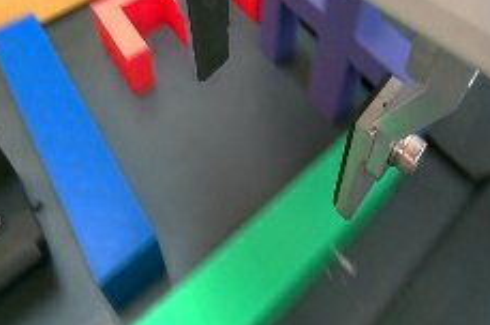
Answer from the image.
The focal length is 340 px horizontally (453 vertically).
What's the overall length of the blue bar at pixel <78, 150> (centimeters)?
19.8 cm.

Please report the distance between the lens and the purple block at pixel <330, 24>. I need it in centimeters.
24.7 cm.

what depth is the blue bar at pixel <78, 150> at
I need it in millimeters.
218 mm.

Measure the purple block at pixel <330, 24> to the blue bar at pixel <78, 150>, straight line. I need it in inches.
7.4 in.

